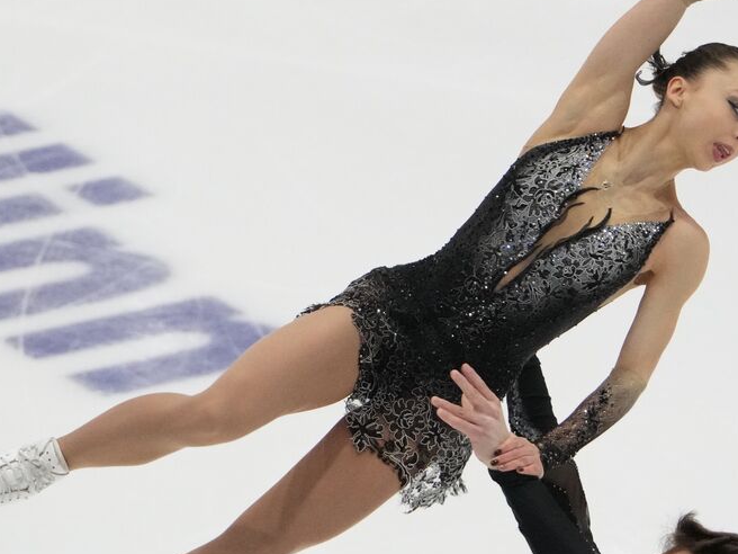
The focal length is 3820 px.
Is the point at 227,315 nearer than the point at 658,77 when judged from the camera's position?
No

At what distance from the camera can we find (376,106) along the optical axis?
40.4 ft

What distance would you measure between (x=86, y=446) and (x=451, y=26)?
5479 millimetres

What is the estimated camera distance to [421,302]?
7.99 m

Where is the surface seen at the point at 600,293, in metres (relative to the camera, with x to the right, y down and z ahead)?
(0.48, 0.03, 7.91)

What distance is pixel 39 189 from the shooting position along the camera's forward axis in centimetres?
1175

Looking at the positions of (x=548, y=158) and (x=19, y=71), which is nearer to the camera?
(x=548, y=158)

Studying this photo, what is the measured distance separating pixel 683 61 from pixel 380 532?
208 centimetres

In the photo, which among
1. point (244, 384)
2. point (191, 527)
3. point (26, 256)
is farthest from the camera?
point (26, 256)

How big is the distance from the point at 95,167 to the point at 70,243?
1.75 feet

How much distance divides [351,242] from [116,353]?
0.92 m

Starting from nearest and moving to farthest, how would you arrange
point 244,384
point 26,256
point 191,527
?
point 244,384, point 191,527, point 26,256

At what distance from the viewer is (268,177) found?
11736mm

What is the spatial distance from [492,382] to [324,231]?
134 inches

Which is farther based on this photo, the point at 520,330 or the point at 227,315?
the point at 227,315

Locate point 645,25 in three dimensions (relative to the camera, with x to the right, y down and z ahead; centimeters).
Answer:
(57, -52, 788)

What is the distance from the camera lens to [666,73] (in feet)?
26.5

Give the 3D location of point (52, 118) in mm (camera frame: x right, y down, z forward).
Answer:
(-1012, -505, 12220)

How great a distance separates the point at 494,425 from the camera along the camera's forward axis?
22.6 feet

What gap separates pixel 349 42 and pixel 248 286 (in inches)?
79.0

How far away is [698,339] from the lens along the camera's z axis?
10776 mm

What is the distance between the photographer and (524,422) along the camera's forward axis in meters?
7.99

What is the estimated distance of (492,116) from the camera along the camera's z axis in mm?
12386
